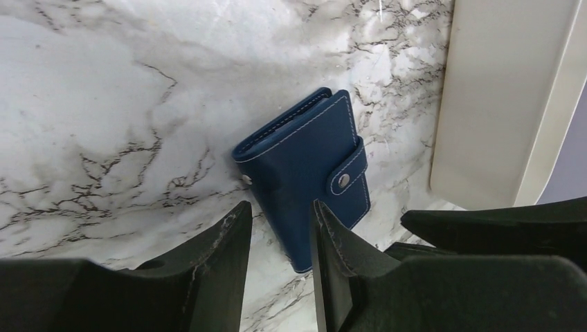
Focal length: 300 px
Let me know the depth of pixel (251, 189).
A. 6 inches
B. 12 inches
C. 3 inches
A
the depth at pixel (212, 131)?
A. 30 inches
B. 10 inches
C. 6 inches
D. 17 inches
C
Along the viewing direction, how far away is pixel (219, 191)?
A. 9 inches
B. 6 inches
B
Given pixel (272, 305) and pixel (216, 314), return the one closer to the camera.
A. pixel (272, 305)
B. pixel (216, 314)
B
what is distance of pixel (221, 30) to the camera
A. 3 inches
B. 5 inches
B
